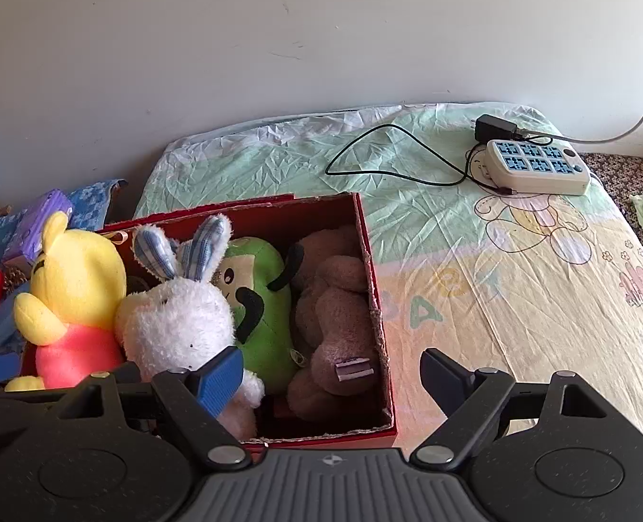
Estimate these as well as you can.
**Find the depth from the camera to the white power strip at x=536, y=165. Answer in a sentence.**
The z-distance from the camera to the white power strip at x=536, y=165 is 42.9 centimeters.

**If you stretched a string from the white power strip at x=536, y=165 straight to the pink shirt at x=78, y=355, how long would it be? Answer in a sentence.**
The direct distance between the white power strip at x=536, y=165 and the pink shirt at x=78, y=355 works out to 56.8 centimeters.

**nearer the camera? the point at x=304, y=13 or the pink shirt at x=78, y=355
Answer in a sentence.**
Of the pink shirt at x=78, y=355 and the point at x=304, y=13, the one nearer the lens is the pink shirt at x=78, y=355.

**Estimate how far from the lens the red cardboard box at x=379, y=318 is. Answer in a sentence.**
Measured from the camera, the red cardboard box at x=379, y=318 is 20.6 centimeters away.

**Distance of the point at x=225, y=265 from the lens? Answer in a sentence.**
The camera is separated from the point at x=225, y=265 by 26.9 centimeters.

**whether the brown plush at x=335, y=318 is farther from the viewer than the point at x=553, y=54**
No.

